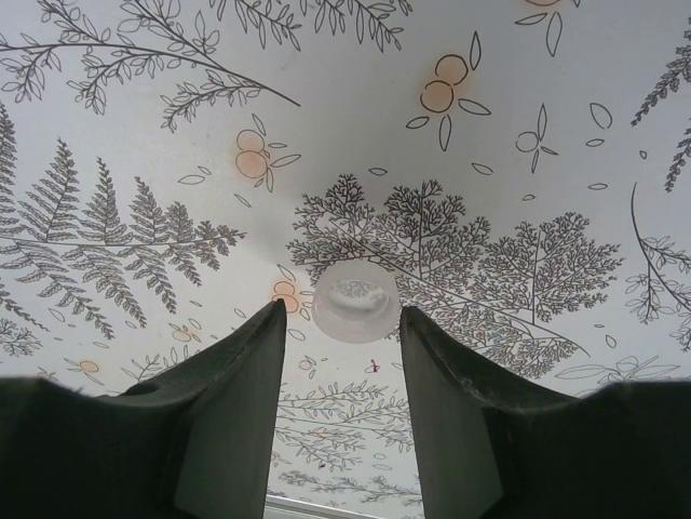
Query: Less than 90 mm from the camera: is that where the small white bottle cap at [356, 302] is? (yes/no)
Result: No
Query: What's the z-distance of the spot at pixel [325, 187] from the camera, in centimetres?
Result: About 14.2 cm
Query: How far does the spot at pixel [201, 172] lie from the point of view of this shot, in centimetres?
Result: About 14.1 cm
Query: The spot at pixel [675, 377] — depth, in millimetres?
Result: About 185 mm
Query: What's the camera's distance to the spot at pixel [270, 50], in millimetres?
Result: About 118 mm
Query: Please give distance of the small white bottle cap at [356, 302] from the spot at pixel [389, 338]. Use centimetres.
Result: About 2.6 cm
